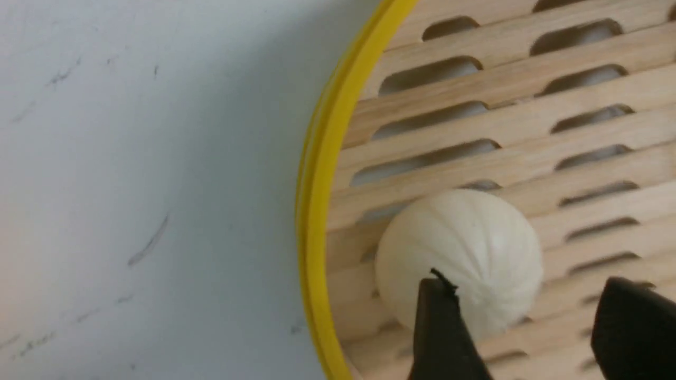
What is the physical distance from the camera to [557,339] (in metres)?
0.191

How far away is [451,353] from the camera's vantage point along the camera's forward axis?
0.086 m

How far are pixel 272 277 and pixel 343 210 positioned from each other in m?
0.047

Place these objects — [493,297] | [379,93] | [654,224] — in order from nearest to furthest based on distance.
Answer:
1. [493,297]
2. [379,93]
3. [654,224]

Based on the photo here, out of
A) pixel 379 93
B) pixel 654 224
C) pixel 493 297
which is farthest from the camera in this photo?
pixel 654 224

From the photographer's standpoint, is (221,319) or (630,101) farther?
(221,319)

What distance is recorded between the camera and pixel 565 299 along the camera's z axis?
0.624 feet

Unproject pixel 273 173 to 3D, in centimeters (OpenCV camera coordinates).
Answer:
(-2.7, -0.9, 18.9)

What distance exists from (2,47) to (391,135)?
0.470 ft

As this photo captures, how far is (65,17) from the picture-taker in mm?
172

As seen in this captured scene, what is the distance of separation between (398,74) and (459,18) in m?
0.026

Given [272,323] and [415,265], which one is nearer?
[415,265]

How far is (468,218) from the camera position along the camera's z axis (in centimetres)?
14.0

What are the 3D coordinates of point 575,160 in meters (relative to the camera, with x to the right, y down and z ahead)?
(0.091, -0.014, 0.185)

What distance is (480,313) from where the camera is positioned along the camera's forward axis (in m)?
0.141

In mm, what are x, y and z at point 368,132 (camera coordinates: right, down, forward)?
(10, -23, 168)

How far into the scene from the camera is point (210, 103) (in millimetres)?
182

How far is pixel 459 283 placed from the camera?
137 millimetres

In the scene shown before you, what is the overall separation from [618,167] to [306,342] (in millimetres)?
142

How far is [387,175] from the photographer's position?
0.175 m

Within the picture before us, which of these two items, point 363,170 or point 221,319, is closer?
point 363,170

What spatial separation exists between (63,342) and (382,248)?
135 mm

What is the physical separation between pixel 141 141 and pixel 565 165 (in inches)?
6.41
